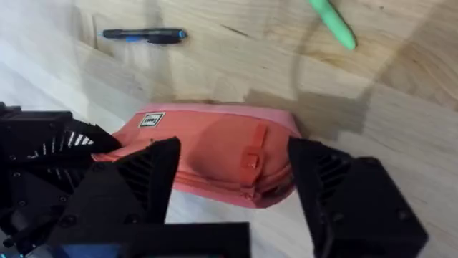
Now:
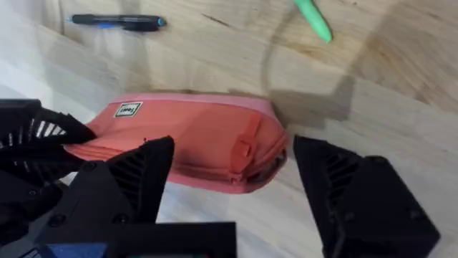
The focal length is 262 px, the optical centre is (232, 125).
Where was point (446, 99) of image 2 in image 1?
out of view
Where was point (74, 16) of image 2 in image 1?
[104, 31]
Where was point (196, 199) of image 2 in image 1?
[219, 209]
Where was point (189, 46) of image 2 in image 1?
[209, 57]
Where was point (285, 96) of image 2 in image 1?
[307, 106]
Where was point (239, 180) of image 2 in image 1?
[252, 194]
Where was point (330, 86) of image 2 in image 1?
[354, 96]
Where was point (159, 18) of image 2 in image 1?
[180, 31]
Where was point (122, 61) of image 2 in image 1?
[147, 72]
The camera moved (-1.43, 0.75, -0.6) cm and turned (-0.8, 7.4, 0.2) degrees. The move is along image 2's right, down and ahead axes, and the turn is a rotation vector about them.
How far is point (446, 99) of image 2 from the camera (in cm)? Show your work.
Same point in image 1: out of view, so can't triangulate
Estimated depth: about 19.9 cm
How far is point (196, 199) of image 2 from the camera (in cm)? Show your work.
Same point in image 1: (219, 209)
Lens distortion: small
Corrected for the turn = (219, 209) rotated by (0.8, -7.4, -0.2) degrees = (185, 206)
Disparity in x = 185 - 196 = -11 px
Pixels from centre = 185 - 232 = -47 px
Depth = (focal length * move right - pixels from centre * move ahead) / disparity = (262 * (-1.43) - (-47) * (-0.6)) / (-11) = (-374.66 - 28.2) / (-11) = -402.86 / (-11) = 36.6 cm
